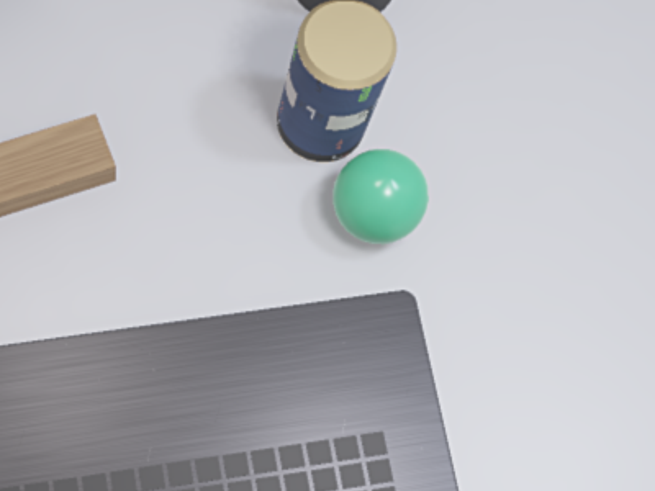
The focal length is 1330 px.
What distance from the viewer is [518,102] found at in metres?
1.023

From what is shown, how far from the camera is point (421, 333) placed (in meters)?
0.932

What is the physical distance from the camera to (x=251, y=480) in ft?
2.873

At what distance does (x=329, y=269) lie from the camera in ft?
3.122

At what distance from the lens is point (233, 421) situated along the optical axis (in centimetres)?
88.8

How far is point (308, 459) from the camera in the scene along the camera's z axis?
887 millimetres

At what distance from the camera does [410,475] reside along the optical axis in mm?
894

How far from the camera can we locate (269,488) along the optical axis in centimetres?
87.5
